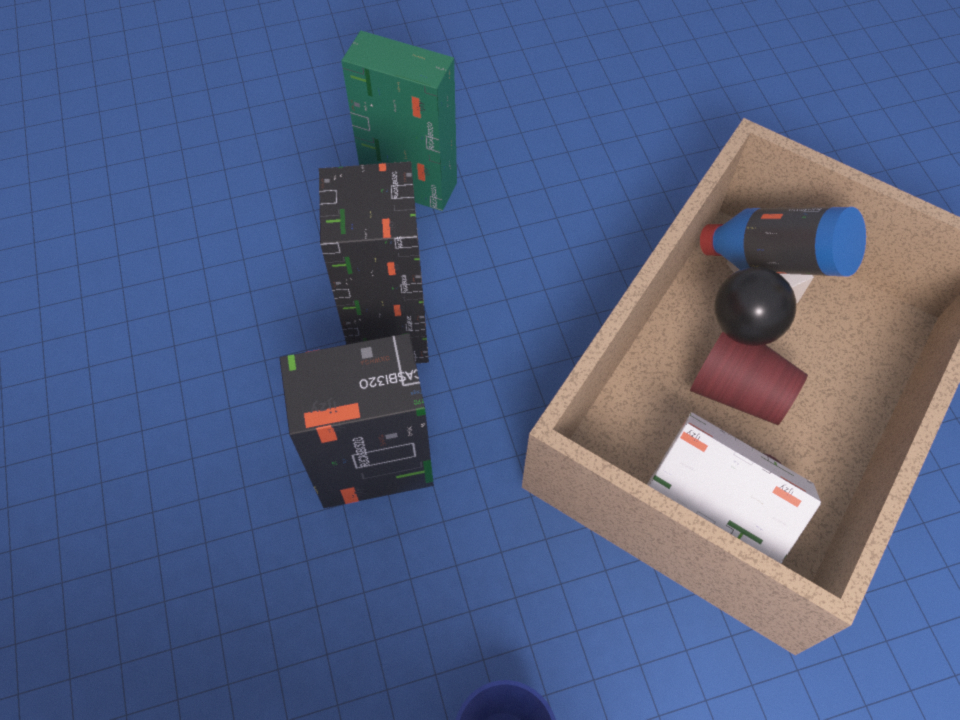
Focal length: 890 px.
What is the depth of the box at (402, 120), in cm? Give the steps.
True span: about 9.9 cm
Edge pixels: (352, 121), (455, 119)
Span in pixels = sqrt((455 - 352)^2 + (121 - 119)^2) = 103 px
Depth = focal length * true span / span in pixels = 890 * 9.9 / 103 = 85.5 cm
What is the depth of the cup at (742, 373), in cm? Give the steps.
True span: about 8.2 cm
Edge pixels: (706, 359), (797, 395)
Span in pixels = sqrt((797 - 706)^2 + (395 - 359)^2) = 98 px
Depth = focal length * true span / span in pixels = 890 * 8.2 / 98 = 74.5 cm
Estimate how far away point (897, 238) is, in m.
0.817
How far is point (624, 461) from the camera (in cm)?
79.3
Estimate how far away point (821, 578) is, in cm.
71.7
